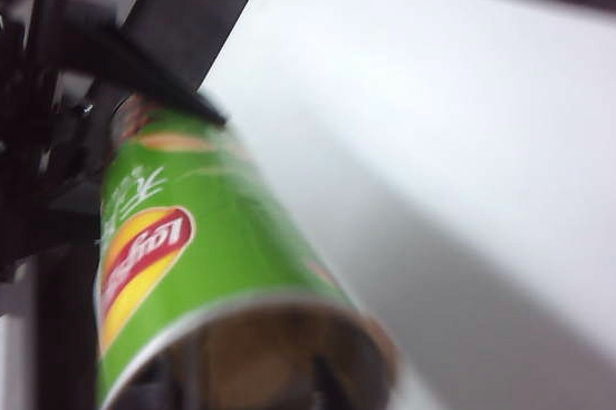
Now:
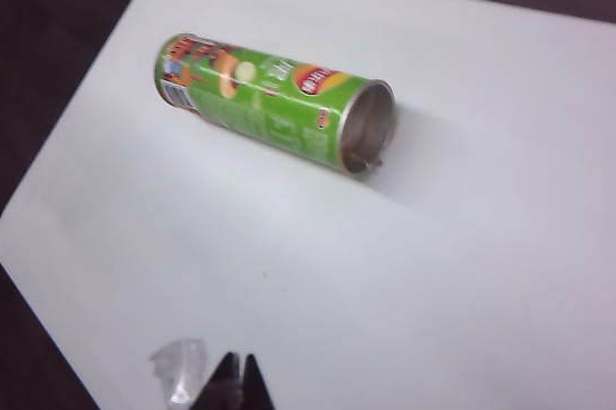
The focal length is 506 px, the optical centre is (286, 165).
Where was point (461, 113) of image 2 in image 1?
[587, 215]
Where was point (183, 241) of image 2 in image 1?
hidden
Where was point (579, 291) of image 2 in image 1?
out of view
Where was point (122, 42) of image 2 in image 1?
[214, 79]
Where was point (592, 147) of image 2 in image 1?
out of view
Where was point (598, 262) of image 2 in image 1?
out of view
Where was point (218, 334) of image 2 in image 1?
out of view
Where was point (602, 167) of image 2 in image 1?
out of view
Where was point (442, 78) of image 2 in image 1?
[562, 152]
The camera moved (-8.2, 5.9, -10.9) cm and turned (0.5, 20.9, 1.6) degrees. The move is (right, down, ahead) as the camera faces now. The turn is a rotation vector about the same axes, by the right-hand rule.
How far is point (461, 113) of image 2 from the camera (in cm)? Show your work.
Same point in image 1: (587, 215)
Lens distortion: small
Corrected for the turn = (587, 215) rotated by (-0.5, -20.9, -1.6) degrees = (375, 208)
Disparity in y = 208 - 113 = 95 px
Pixels from centre = 208 - 165 = 43 px
Depth = (focal length * move down - pixels from centre * move ahead) / disparity = (506 * 5.9 - 43 * (-10.9)) / 95 = (2985.4 - (-468.7)) / 95 = 3454.1 / 95 = 36.4 cm
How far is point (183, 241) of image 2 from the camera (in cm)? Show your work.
Same point in image 1: hidden, so can't triangulate
Depth by eye ~ 45.5 cm
